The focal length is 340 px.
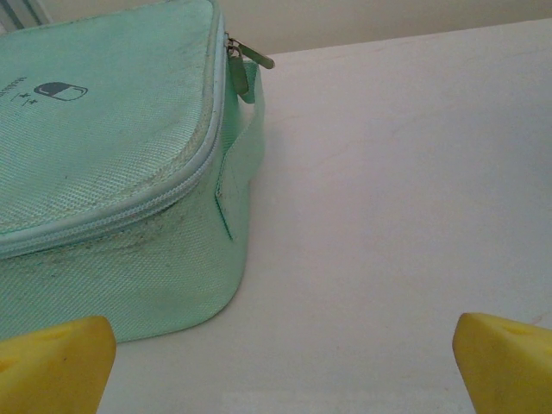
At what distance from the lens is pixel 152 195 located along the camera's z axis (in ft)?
0.402

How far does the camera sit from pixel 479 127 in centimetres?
25.2

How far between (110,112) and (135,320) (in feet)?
0.339

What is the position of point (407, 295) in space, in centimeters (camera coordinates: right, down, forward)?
(6.7, 4.5, 17.2)

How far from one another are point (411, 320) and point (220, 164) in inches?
4.64

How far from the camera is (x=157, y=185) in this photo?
0.404 feet

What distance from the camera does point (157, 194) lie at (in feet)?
0.404

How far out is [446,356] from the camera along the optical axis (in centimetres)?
14.9

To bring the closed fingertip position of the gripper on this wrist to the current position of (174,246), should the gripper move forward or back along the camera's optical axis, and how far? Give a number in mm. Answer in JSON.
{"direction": "forward", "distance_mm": 49}

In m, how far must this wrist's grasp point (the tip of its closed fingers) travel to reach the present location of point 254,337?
0.083

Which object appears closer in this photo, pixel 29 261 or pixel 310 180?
pixel 29 261

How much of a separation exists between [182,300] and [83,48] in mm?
203

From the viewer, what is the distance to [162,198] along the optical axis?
0.125 metres

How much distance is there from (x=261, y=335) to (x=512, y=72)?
0.310 metres

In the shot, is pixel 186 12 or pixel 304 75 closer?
pixel 186 12

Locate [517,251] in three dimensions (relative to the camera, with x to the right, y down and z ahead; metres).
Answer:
(0.128, 0.024, 0.179)

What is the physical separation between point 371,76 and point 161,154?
263 millimetres

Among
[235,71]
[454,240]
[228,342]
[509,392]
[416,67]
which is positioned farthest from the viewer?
[416,67]

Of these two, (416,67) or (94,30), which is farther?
(416,67)

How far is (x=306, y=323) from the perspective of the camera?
170 millimetres

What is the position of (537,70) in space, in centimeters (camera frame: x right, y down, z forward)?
(22.7, -11.9, 29.2)

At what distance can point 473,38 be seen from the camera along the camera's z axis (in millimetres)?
351

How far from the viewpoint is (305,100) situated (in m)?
0.317

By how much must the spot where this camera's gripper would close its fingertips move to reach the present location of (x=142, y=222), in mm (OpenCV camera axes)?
(-52, -29, 33)

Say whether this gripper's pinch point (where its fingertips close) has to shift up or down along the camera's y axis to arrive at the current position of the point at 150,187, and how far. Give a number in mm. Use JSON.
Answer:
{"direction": "up", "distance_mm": 42}

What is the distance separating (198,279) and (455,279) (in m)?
0.130

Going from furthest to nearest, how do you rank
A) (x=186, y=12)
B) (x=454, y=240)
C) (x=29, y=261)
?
(x=186, y=12), (x=454, y=240), (x=29, y=261)
